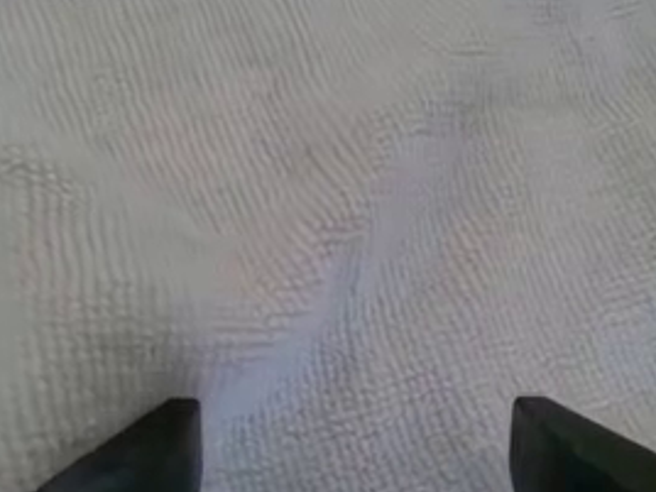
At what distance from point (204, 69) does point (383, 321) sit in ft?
0.19

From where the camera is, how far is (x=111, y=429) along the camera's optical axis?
4.50 inches

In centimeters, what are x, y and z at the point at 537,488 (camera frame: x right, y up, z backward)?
(2.6, -3.0, -9.7)

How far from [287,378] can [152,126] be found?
52mm

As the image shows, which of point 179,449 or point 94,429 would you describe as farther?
point 94,429

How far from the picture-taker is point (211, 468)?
4.76 inches

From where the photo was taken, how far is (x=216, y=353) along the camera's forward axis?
0.406 ft

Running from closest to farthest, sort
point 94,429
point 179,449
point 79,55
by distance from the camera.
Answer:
point 179,449 < point 94,429 < point 79,55

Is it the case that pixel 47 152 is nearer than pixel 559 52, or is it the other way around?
pixel 47 152

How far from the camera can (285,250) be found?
0.14 m

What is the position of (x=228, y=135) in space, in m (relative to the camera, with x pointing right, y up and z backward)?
(-0.018, 0.020, -0.146)

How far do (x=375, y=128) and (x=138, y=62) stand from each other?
46mm

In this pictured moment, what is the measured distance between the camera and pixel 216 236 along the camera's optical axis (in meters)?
0.14

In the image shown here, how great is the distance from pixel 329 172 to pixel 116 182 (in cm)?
3.8

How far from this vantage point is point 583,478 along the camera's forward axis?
8.5cm

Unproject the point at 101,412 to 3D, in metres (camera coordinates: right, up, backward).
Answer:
(-0.034, -0.025, -0.115)

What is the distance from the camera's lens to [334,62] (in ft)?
0.51

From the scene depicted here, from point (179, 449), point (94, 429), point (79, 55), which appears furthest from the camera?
point (79, 55)

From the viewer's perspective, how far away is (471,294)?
0.15 m

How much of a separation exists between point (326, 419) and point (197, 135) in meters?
0.06

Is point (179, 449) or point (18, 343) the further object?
point (18, 343)

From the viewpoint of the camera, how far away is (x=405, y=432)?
0.433ft

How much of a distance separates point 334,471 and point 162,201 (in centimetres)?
5.4
